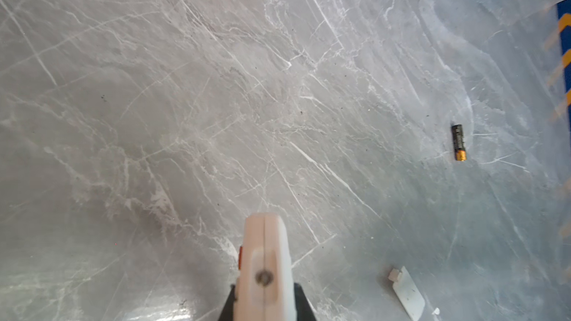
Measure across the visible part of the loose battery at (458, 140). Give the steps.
True size ≈ 4.4 cm
Opposite edges: (456, 124), (461, 160)
Size in the image = √((461 − 456)² + (160 − 124)²) = 36 px
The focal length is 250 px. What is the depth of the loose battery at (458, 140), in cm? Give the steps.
Distance from the camera = focal length × true size ÷ size in the image = 250 × 4.4 ÷ 36 = 30.6 cm
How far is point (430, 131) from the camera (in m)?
0.302
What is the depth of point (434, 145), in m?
0.302
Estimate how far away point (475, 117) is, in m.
0.350
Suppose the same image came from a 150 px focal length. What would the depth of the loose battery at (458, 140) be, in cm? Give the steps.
Distance from the camera = focal length × true size ÷ size in the image = 150 × 4.4 ÷ 36 = 18.3 cm
